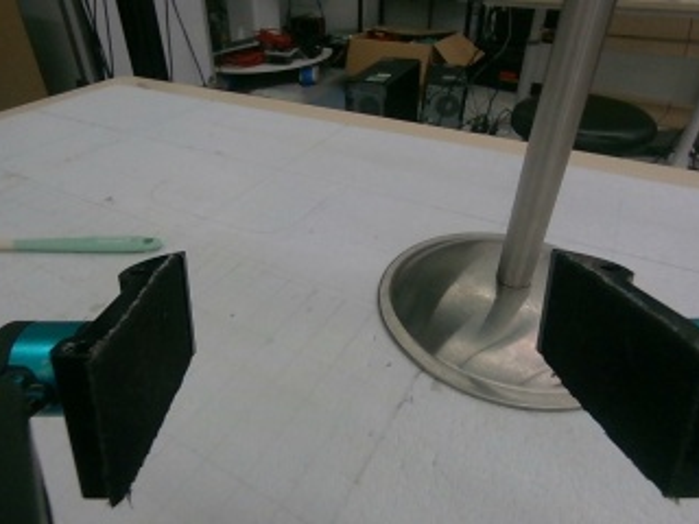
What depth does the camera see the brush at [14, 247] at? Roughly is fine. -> I'd estimate 32 centimeters.
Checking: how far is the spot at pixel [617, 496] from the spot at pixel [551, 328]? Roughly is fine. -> Approximately 13 centimeters.
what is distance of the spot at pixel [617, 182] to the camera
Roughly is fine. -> The depth is 41 centimeters.
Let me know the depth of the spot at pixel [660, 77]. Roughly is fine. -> Looks like 179 centimeters.
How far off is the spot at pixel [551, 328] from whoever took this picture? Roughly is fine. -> The depth is 10 centimeters.
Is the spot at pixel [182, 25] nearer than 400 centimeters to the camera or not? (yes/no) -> yes
